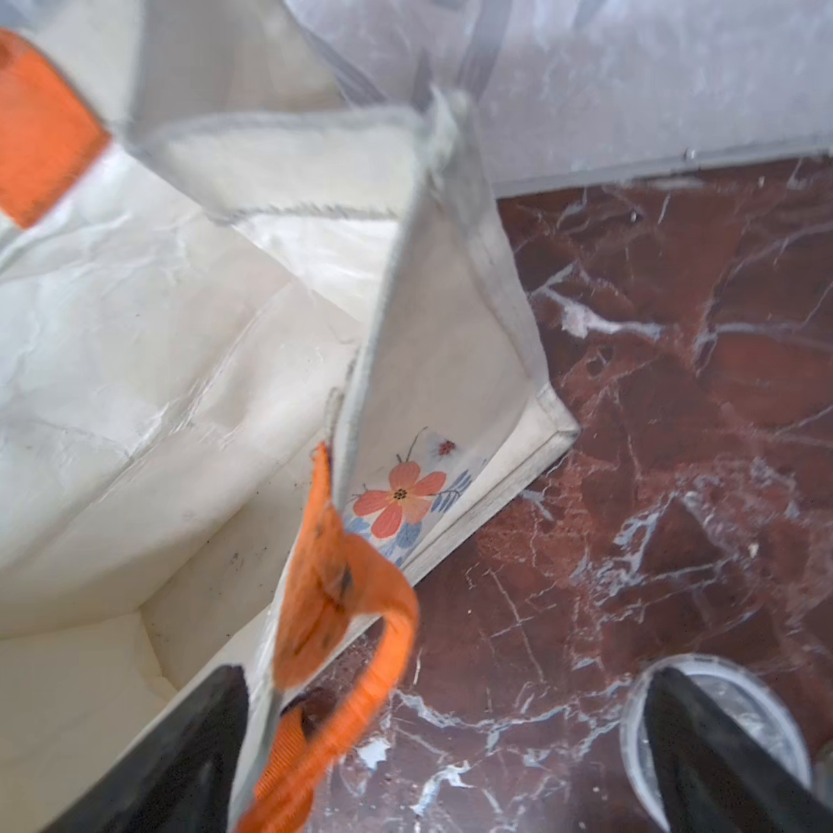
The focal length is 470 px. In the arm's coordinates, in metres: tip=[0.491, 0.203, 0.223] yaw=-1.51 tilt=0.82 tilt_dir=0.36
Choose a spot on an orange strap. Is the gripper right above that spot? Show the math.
Orange strap: at (5, 119)
Where the gripper would land: (546, 617)
Error right in the picture ~ -0.105 m
Error up in the picture ~ 0.123 m
Picture right, in the arm's axes = (cos(yaw), sin(yaw)) = (cos(-1.51), sin(-1.51)) = (0.061, -0.998)
Picture up, in the arm's axes = (-sin(yaw), cos(yaw)) = (0.998, 0.061)
Move = error right * picture right + error up * picture up = -0.105 * (0.061, -0.998) + 0.123 * (0.998, 0.061) = (0.116, 0.112) m
Goal = tip + move = (0.491, 0.203) + (0.116, 0.112) = (0.607, 0.315) m
Length of the move = sqrt(0.116**2 + 0.112**2) = 0.161 m
Lined up (within 0.02 m)? 0.161 >= 0.02, so no
